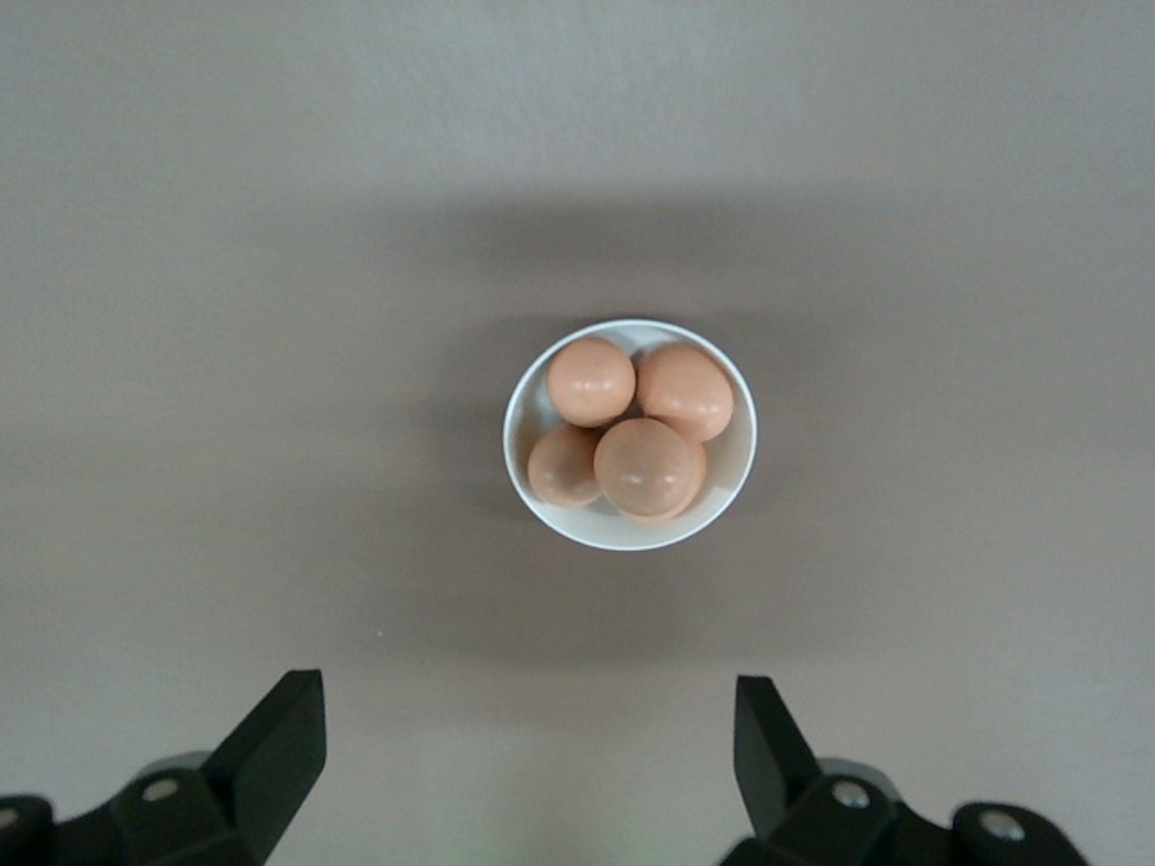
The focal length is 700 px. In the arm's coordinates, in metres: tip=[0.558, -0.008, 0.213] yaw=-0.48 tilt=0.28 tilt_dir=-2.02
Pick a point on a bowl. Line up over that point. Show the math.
Bowl: at (596, 524)
Going straight down, the gripper lands at: (551, 405)
Offset right in the image ≈ 0.022 m
Offset up in the image ≈ -0.063 m
Image right, in the arm's axes = (cos(yaw), sin(yaw)) = (cos(-0.48), sin(-0.48)) = (0.887, -0.462)
Image up, in the arm's axes = (-sin(yaw), cos(yaw)) = (0.462, 0.887)
Move = offset right · image right + offset up · image up = 0.022 · (0.887, -0.462) + (-0.063) · (0.462, 0.887) = (-0.010, -0.066) m
Target = tip + move = (0.558, -0.008) + (-0.010, -0.066) = (0.548, -0.074) m
Length of the move = √((-0.010)² + (-0.066)²) = 0.067 m
Lined up to begin with (within 0.02 m)? 0.067 ≥ 0.02, so no
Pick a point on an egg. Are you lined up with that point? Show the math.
Egg: at (591, 379)
Going straight down, the gripper lands at: (551, 405)
Offset right in the image ≈ 0.019 m
Offset up in the image ≈ 0.020 m
Image right, in the arm's axes = (cos(yaw), sin(yaw)) = (cos(-0.48), sin(-0.48)) = (0.887, -0.462)
Image up, in the arm's axes = (-sin(yaw), cos(yaw)) = (0.462, 0.887)
Move = offset right · image right + offset up · image up = 0.019 · (0.887, -0.462) + 0.020 · (0.462, 0.887) = (0.026, 0.009) m
Target = tip + move = (0.558, -0.008) + (0.026, 0.009) = (0.584, 0.001) m
Length of the move = √(0.026² + 0.009²) = 0.028 m
Lined up (within 0.02 m)? 0.028 ≥ 0.02, so no
